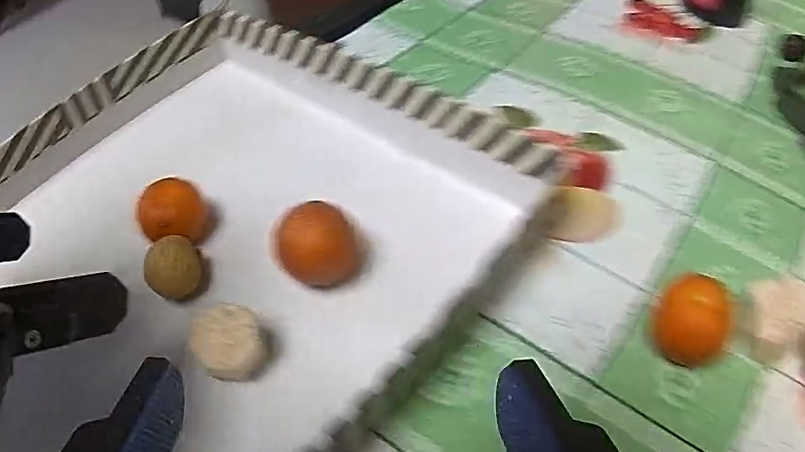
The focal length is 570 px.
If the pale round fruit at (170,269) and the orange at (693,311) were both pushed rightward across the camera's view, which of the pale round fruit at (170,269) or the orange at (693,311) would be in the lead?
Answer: the orange
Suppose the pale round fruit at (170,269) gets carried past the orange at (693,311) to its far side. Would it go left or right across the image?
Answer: right
